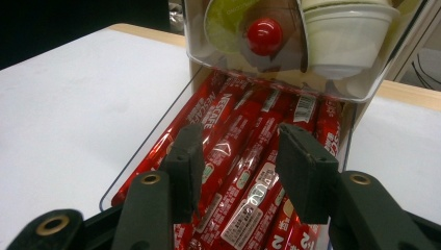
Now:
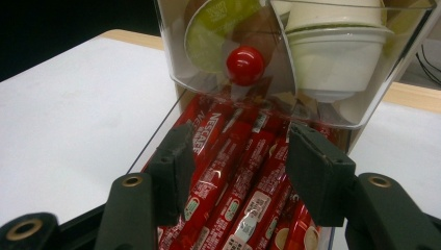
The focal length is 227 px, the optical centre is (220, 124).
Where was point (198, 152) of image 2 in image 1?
[210, 127]
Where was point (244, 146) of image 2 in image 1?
[254, 123]
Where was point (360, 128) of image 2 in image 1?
[365, 102]
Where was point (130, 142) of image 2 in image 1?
[138, 125]
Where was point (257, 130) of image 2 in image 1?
[266, 110]
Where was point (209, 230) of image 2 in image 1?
[222, 196]
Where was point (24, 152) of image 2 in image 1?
[34, 132]
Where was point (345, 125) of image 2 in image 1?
[352, 99]
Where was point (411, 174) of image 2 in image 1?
[408, 162]
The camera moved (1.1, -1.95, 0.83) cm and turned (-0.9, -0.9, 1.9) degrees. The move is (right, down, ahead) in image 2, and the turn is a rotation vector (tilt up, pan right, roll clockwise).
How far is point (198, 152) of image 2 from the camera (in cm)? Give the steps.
In image 1: (210, 127)
Lens distortion: small
With the camera's turn undone = (210, 127) rotated by (0.9, 0.9, -1.9) degrees = (214, 124)
Parallax in y = 124 - 152 = -28 px
Pixels from centre = 124 - 124 = 0 px
Depth = (focal length × move down - pixels from centre × move ahead) / parallax = (227 × (-1.95) - 0 × 0.83) / (-28) = (-442.65 - 0) / (-28) = -442.65 / (-28) = 15.8 cm
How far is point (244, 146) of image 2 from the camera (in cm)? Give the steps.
In image 1: (254, 123)
Lens distortion: small
With the camera's turn undone = (254, 123) rotated by (0.9, 0.9, -1.9) degrees = (258, 118)
Parallax in y = 118 - 146 = -28 px
Pixels from centre = 118 - 124 = -6 px
Depth = (focal length × move down - pixels from centre × move ahead) / parallax = (227 × (-1.95) - (-6) × 0.83) / (-28) = (-442.65 - (-4.98)) / (-28) = -437.67 / (-28) = 15.6 cm
